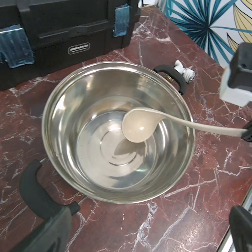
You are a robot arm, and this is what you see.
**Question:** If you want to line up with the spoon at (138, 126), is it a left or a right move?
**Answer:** With respect to the fingers, the spoon at (138, 126) is located on the left.

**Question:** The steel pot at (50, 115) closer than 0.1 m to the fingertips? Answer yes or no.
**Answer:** No.

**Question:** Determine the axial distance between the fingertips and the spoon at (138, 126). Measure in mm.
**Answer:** Along where the gripper points, the separation between its tips and the spoon at (138, 126) is 256 mm.

